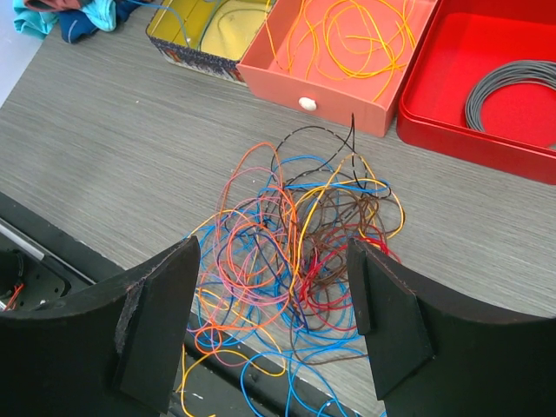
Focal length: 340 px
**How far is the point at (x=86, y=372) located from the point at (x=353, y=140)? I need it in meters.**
Just about 0.376 meters.

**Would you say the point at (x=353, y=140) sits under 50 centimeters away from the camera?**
yes

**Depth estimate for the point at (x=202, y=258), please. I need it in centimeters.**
Somewhere near 41.3 centimeters.

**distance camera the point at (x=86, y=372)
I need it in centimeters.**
The camera is 6.5 centimeters from the point at (x=86, y=372).

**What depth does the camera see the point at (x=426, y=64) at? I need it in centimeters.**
40.0 centimeters, roughly.

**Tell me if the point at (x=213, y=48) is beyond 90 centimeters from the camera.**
no

